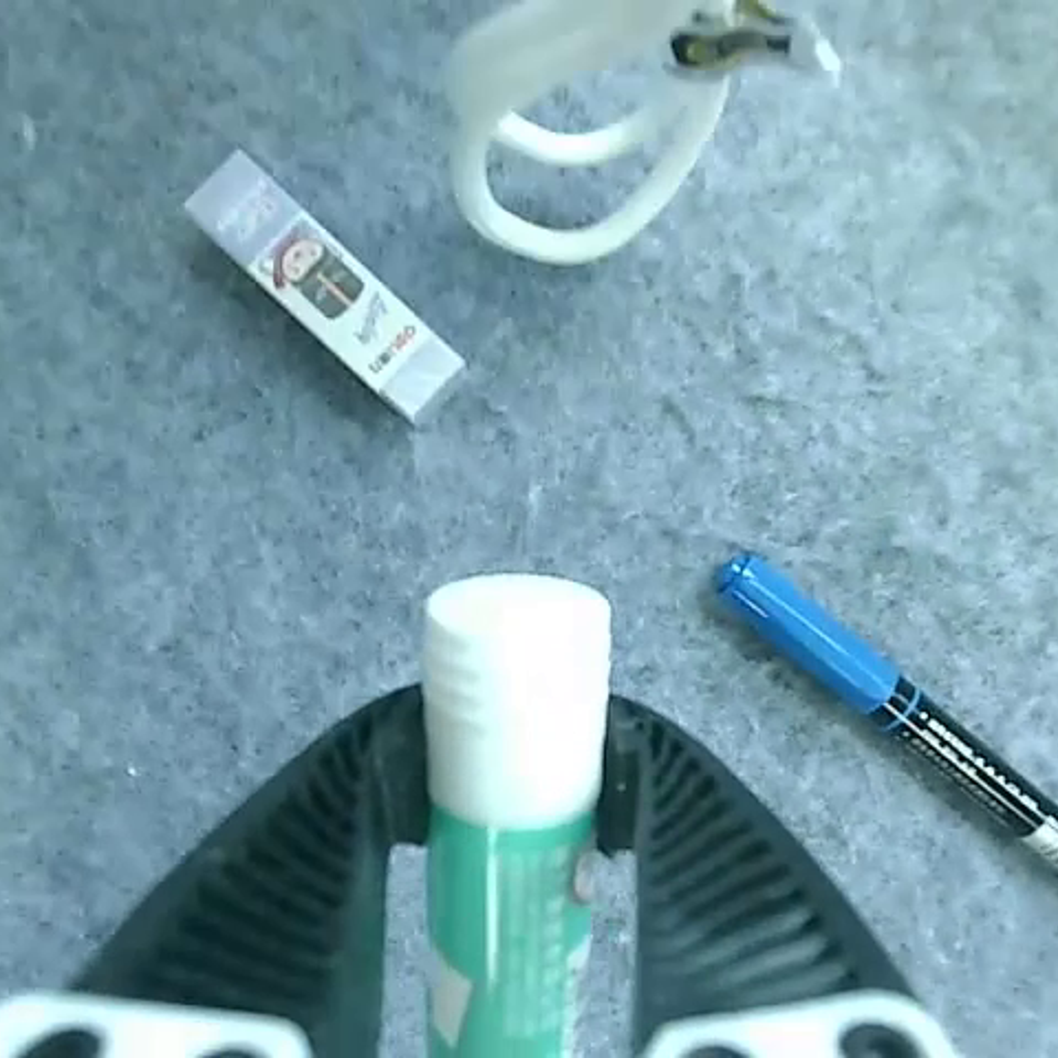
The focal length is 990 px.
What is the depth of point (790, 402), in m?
0.208
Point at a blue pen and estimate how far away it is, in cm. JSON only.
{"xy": [957, 761], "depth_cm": 19.8}
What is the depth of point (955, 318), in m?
0.211
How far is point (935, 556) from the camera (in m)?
0.209
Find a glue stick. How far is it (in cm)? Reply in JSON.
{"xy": [519, 664], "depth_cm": 10.8}
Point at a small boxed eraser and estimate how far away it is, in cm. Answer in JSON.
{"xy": [322, 285], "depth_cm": 19.1}
